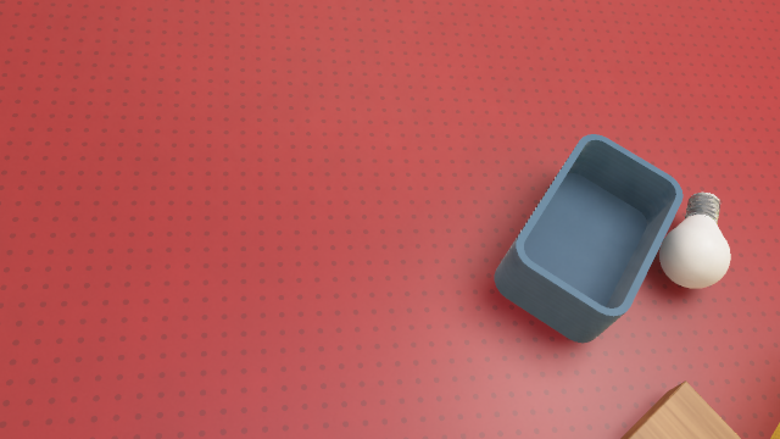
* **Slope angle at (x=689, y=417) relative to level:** 0°
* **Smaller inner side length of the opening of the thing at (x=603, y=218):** 5.3 centimetres
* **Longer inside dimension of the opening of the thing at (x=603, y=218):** 8.9 centimetres
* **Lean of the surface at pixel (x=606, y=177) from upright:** 0°
